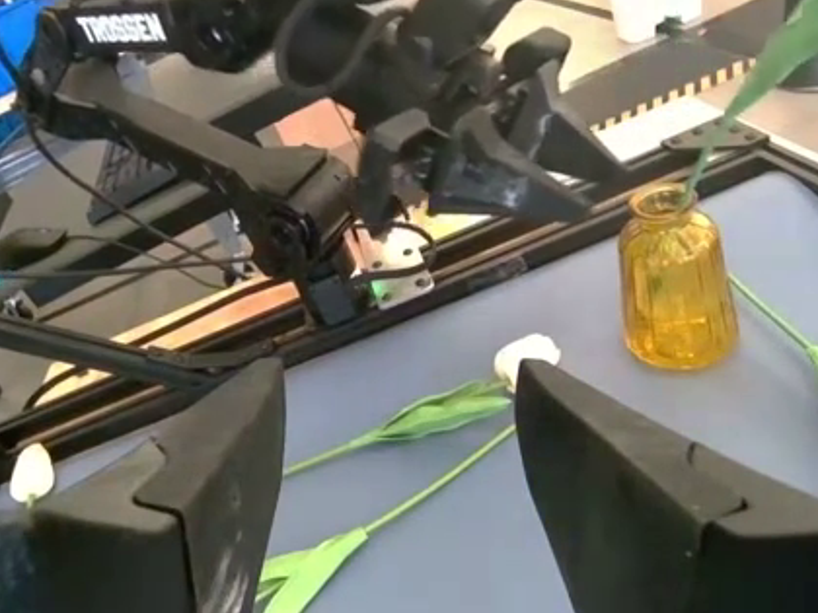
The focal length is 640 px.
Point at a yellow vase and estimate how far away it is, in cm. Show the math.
Position in the image: (674, 277)
Opposite edges: (671, 186), (683, 369)
Apparent span = √((683 − 671)² + (369 − 186)²) = 183 px
Physical span ≈ 11.2 cm
Distance from the camera = focal length × physical span ÷ apparent span = 640 × 11.2 ÷ 183 = 39.2 cm
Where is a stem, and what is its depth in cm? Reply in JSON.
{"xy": [415, 501], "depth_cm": 39.0}
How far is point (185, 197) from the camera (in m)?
0.846
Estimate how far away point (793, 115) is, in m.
2.032
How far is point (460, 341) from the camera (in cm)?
49.4
